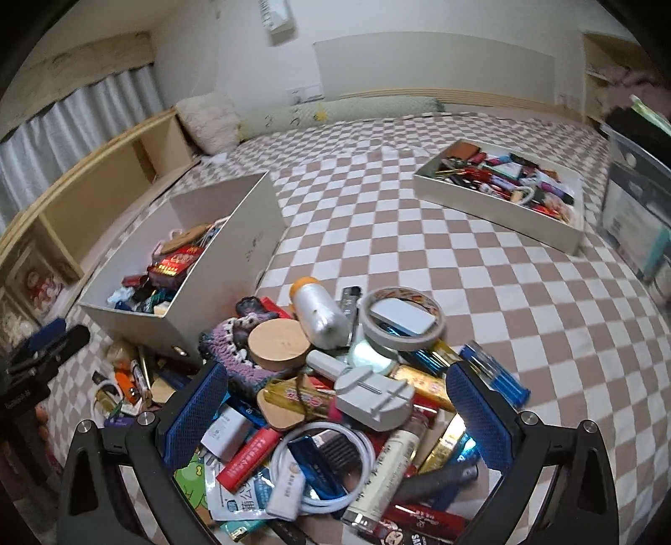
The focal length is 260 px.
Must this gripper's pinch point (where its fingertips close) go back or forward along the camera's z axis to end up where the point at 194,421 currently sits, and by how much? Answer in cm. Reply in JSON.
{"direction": "back", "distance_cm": 5.5}

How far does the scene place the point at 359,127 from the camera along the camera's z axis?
815 millimetres

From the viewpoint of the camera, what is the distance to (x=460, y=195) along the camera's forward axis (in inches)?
14.71

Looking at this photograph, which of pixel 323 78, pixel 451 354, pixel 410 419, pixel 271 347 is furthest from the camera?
pixel 323 78

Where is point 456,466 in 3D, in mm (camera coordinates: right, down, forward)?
(91, 136, 148)

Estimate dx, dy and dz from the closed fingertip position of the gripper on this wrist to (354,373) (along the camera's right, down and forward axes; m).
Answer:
(0.013, 0.037, 0.087)

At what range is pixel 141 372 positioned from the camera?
0.254m

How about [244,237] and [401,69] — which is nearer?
[244,237]

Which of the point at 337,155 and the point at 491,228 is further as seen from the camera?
the point at 337,155

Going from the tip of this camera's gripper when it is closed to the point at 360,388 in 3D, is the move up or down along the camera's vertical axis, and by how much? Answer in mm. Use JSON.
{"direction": "down", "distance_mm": 46}

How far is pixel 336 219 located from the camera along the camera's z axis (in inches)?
17.35

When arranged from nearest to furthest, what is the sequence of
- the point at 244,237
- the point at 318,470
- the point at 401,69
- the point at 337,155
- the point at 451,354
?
the point at 318,470 < the point at 451,354 < the point at 244,237 < the point at 337,155 < the point at 401,69

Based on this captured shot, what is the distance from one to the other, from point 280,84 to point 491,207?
44.35 inches

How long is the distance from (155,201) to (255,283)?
28.25 inches

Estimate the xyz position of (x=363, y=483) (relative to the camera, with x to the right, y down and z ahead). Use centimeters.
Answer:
(1.9, 14.5, 15.2)

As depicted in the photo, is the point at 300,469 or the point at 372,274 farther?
the point at 372,274

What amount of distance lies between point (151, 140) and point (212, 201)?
33.76 inches

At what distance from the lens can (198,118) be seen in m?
0.775

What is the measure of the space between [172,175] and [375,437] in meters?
1.167

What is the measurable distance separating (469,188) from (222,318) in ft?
1.435

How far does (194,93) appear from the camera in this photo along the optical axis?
2.991 feet

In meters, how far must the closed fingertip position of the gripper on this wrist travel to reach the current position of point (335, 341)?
0.124

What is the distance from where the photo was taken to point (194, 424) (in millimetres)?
73

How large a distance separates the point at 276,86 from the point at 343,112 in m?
0.383

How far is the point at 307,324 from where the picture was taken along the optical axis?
0.252m

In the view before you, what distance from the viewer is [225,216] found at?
473mm

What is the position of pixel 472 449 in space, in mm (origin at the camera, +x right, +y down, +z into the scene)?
(110, 132, 162)
